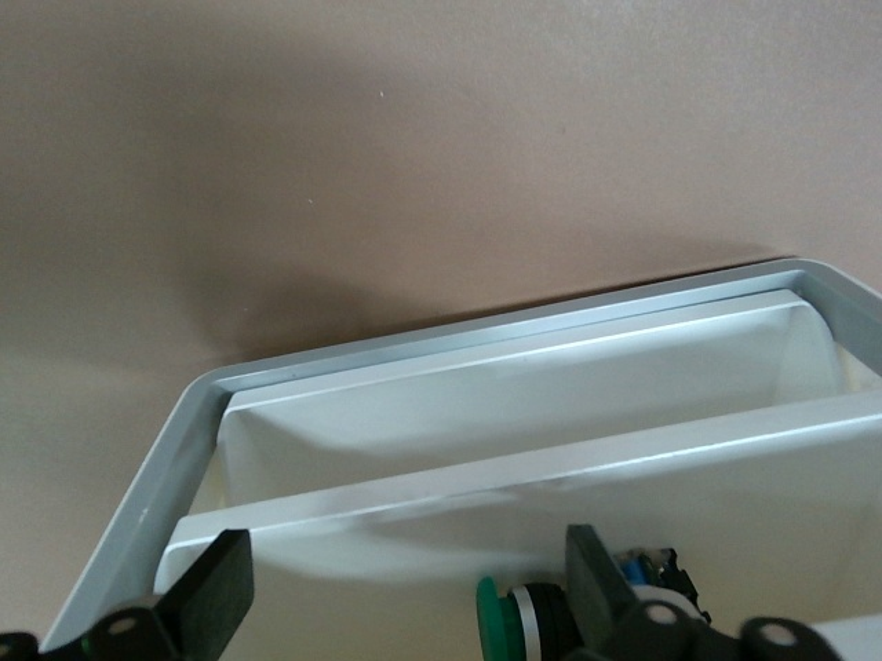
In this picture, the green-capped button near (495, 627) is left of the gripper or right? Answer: right
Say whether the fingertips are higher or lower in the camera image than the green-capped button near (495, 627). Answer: higher
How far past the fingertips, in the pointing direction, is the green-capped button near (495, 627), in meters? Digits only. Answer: 0.011
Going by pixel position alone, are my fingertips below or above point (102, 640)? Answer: above
